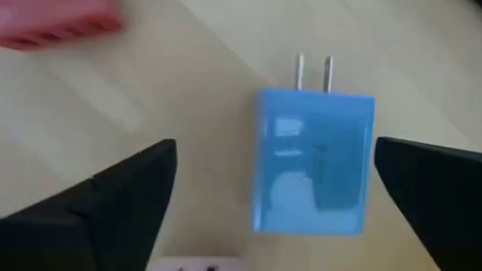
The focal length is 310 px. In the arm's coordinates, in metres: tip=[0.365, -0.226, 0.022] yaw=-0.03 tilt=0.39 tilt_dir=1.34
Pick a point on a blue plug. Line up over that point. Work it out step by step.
Blue plug: pixel (314, 163)
Spot straight below the gripper: (277, 150)
Gap right in the picture ≈ 0.014 m
Gap up in the picture ≈ -0.005 m
Picture right, in the arm's axes = (cos(yaw), sin(yaw)) = (cos(-0.03), sin(-0.03)) = (1.000, -0.030)
Picture up, in the arm's axes = (-sin(yaw), cos(yaw)) = (0.030, 1.000)
Move = gap right * picture right + gap up * picture up = 0.014 * (1.000, -0.030) + (-0.005) * (0.030, 1.000) = (0.014, -0.005) m
Target = tip + move = (0.365, -0.226) + (0.014, -0.005) = (0.379, -0.231) m
Length of the move = sqrt(0.014^2 + (-0.005)^2) = 0.015 m
Lined up already (within 0.02 m)? 0.015 < 0.02, so yes
